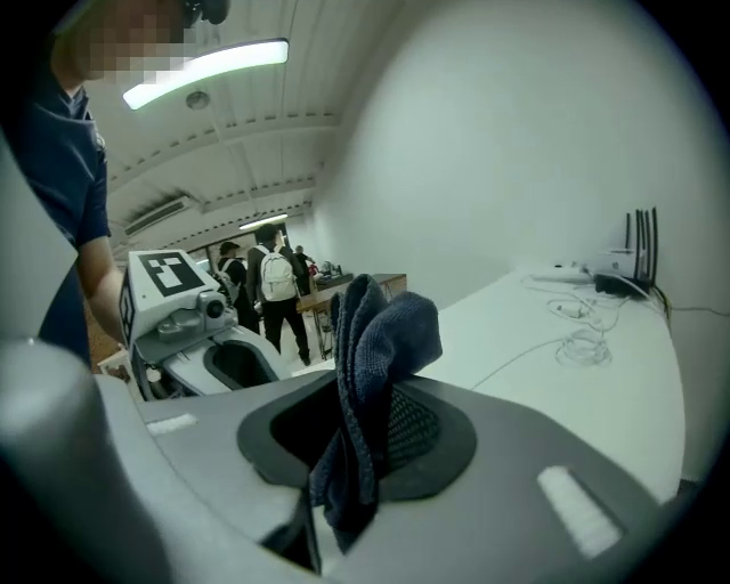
Can you see a dark blue cloth? Return a boolean.
True
Figure out the depth difference between the point at 220,194 and the closer point at 487,262
Approximately 173.7 cm.
distance from camera to the point at 364,395?
Approximately 8.3 cm.
